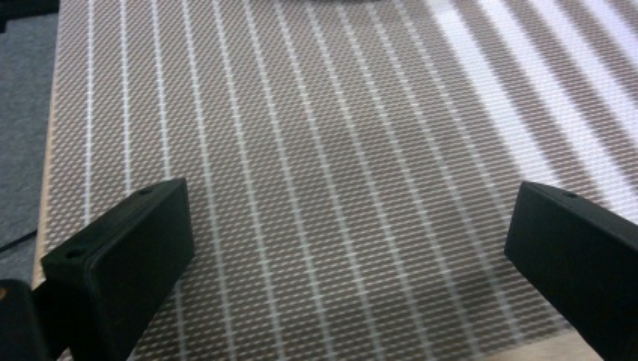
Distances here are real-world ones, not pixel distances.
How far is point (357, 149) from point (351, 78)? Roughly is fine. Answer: Straight line: 3 cm.
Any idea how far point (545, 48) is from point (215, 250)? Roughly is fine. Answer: Best guess: 15 cm.
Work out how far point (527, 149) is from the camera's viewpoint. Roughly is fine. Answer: Somewhere near 11 cm.
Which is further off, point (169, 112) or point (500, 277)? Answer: Point (169, 112) is the farther one.
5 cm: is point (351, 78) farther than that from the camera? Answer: Yep
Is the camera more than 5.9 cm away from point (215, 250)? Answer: Yep
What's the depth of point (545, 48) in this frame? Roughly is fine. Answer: 13 cm, roughly.
